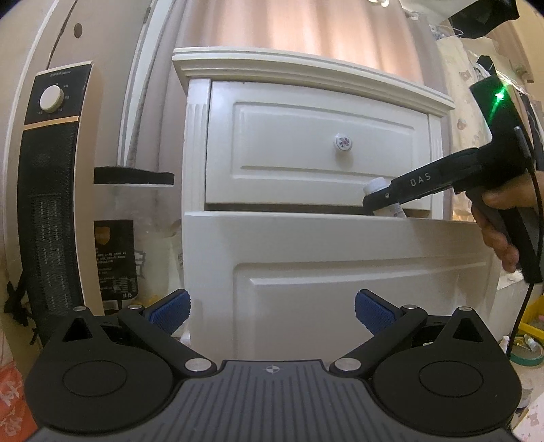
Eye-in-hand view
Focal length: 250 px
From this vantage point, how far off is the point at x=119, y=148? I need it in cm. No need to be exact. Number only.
76

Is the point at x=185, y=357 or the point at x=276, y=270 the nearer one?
point at x=185, y=357

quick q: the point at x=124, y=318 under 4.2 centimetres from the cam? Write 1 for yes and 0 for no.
0

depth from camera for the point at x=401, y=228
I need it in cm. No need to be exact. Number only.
20

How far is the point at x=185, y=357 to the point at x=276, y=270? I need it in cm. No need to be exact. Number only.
13

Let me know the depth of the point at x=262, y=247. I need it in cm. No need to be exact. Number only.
19

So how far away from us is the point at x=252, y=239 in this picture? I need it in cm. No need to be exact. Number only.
18

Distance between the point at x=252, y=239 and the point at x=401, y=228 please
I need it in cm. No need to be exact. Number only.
13

